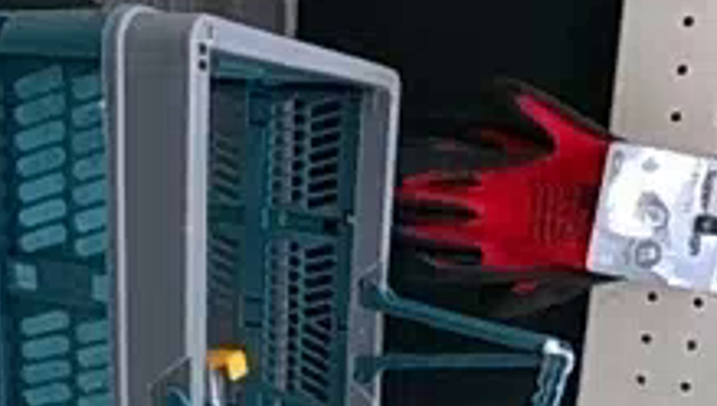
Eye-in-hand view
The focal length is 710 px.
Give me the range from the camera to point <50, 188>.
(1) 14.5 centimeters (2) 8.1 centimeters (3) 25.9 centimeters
3

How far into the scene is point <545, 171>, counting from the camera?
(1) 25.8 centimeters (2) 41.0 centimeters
2

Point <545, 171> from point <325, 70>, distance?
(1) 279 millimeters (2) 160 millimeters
2

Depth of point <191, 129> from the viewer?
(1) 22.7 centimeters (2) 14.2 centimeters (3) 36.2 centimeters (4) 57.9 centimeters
1

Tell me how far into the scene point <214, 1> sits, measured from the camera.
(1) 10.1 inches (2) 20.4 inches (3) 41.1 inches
2

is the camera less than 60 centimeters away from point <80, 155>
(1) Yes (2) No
1

